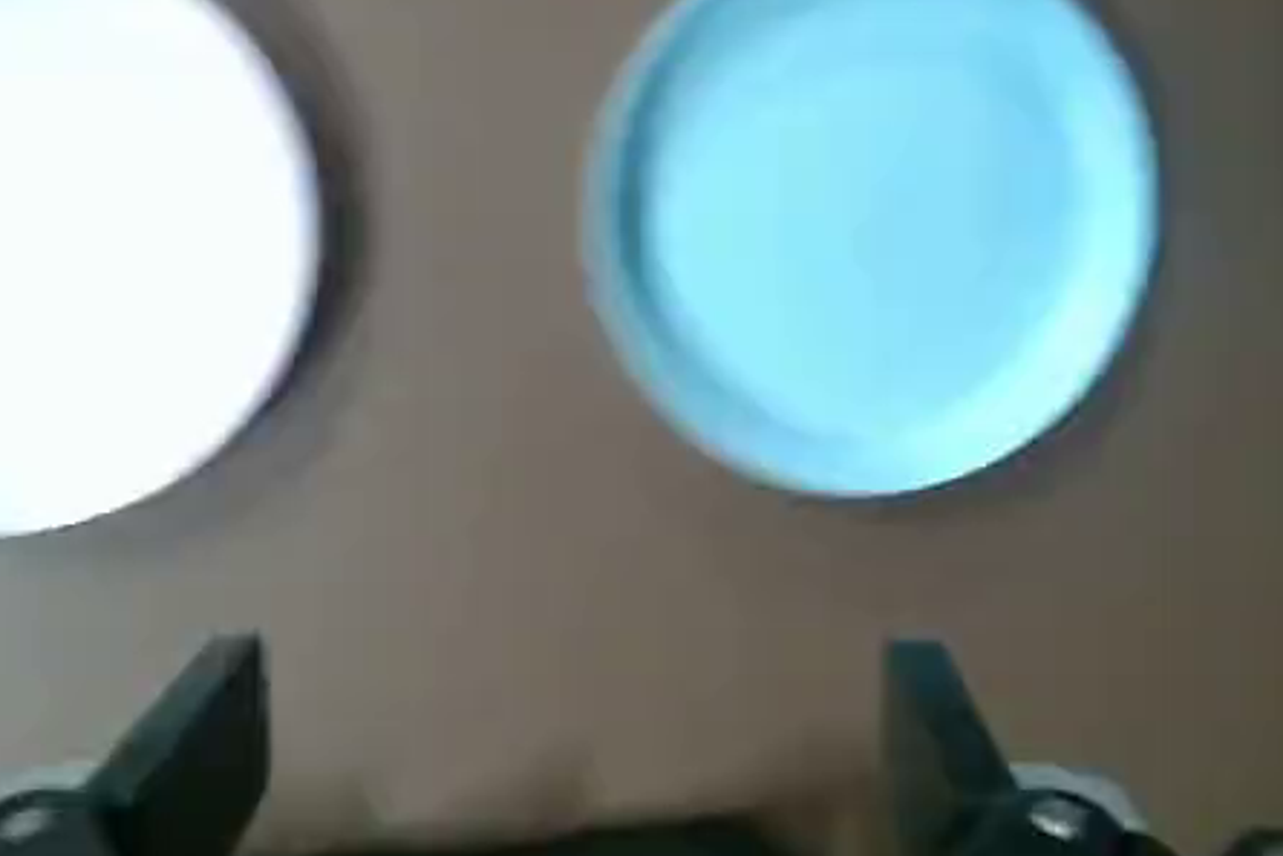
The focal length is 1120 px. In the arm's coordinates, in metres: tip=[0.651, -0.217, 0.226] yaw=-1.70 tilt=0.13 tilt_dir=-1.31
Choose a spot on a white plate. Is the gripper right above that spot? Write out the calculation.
White plate: pixel (21, 194)
Going straight down, the gripper lands at: (540, 386)
Gap right in the image ≈ -0.161 m
Gap up in the image ≈ 0.066 m
Image right, in the arm's axes = (cos(yaw), sin(yaw)) = (cos(-1.70), sin(-1.70)) = (-0.129, -0.992)
Image up, in the arm's axes = (-sin(yaw), cos(yaw)) = (0.992, -0.129)
Move = gap right × image right + gap up × image up = -0.161 × (-0.129, -0.992) + 0.066 × (0.992, -0.129) = (0.086, 0.151) m
Target = tip + move = (0.651, -0.217) + (0.086, 0.151) = (0.737, -0.066) m
Length of the move = √(0.086² + 0.151²) = 0.174 m
Lined up (within 0.02 m)? 0.174 ≥ 0.02, so no
